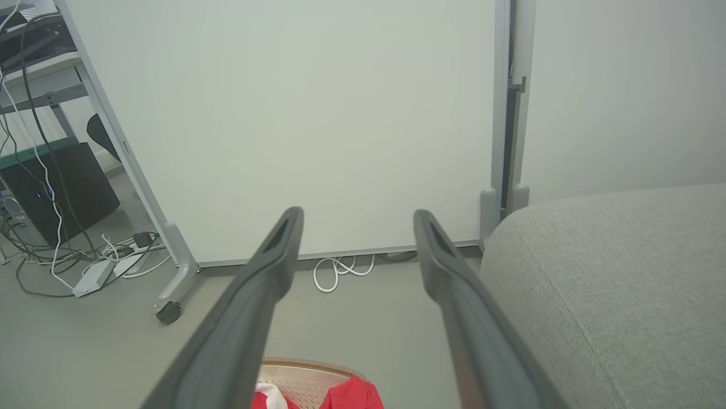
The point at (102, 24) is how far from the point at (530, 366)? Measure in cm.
97.4
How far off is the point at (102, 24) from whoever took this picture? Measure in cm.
62.3
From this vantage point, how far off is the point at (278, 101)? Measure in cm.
67.2
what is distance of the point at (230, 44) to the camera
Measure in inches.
24.5
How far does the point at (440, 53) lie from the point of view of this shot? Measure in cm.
59.3
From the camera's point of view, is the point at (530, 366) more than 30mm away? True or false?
True.
